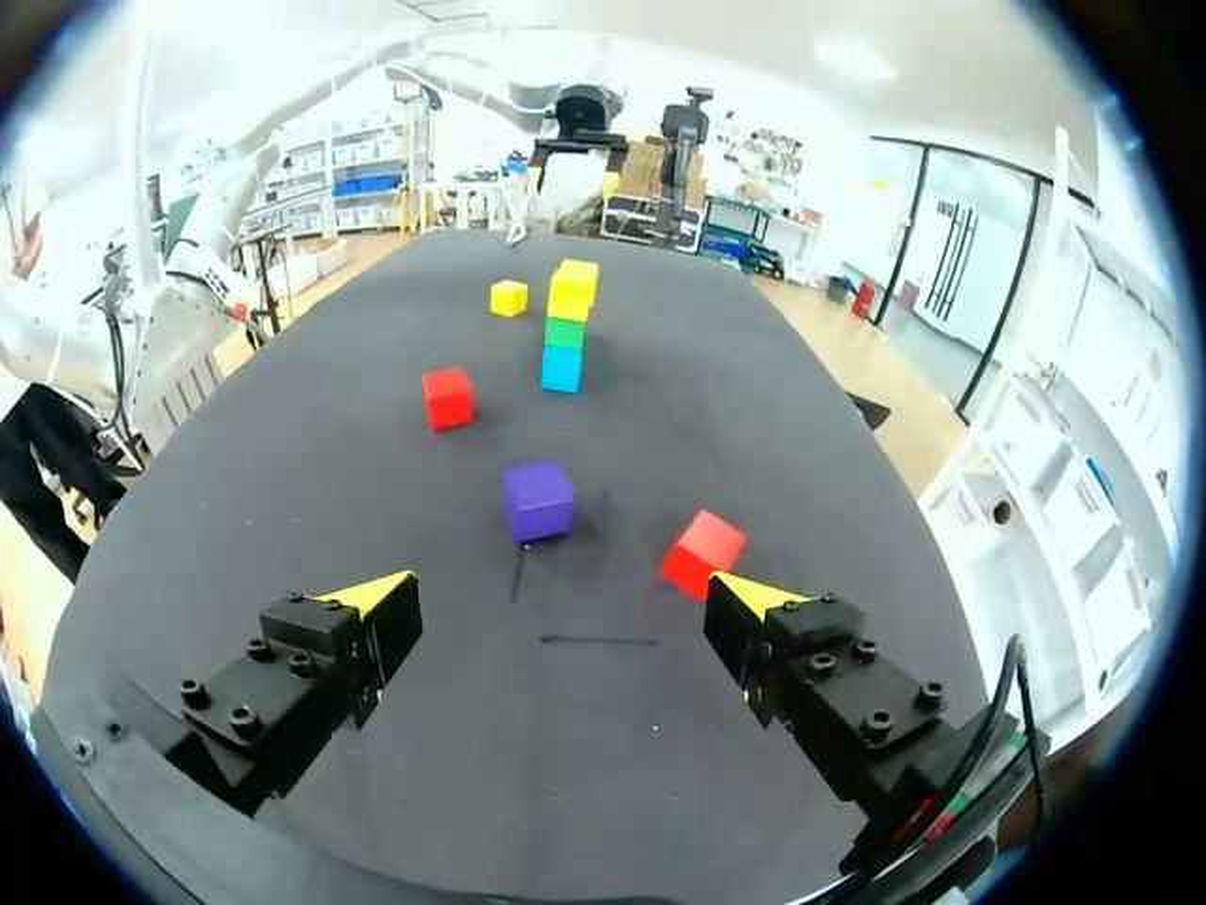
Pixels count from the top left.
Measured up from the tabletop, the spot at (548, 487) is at 3 centimeters.
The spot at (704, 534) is 3 centimeters above the tabletop.
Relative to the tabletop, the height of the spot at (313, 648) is 11 centimeters.
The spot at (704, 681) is 0 centimeters above the tabletop.
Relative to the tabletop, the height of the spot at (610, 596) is 0 centimeters.
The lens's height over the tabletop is 18 centimeters.
